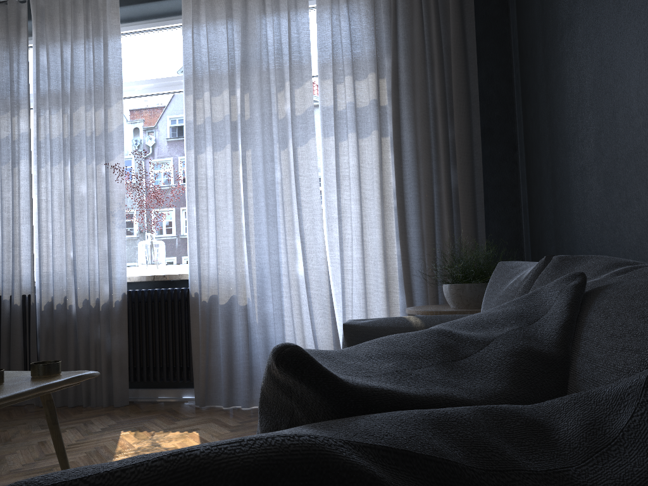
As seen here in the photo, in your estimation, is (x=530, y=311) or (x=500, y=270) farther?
(x=500, y=270)

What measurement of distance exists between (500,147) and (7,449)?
3117 mm

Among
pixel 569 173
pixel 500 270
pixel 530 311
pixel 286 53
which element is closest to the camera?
pixel 530 311

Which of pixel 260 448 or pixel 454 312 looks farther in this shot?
pixel 454 312

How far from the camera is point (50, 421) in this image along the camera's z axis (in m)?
1.40

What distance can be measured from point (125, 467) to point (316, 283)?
9.90ft

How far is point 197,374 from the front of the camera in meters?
3.52

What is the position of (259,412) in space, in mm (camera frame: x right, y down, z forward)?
(-66, 166, 580)

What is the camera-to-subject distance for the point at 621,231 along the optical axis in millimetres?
1601

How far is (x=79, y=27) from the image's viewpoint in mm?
3776

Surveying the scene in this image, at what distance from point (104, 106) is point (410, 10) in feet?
6.68

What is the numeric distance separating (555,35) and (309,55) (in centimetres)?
161

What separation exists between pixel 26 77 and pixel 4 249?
1.20 m

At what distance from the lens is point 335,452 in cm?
32

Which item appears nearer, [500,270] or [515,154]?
[500,270]

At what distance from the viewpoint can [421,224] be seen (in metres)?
3.28

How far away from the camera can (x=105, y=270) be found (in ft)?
11.9

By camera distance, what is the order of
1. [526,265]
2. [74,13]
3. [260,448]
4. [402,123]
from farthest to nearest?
[74,13] → [402,123] → [526,265] → [260,448]

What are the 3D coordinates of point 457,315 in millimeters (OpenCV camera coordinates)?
(514, 244, 2153)

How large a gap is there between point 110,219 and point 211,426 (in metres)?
1.52

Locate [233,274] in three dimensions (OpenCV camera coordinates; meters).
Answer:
(-0.56, 0.14, 3.49)

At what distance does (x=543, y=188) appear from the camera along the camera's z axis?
268 centimetres

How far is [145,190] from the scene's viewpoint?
3.73 m
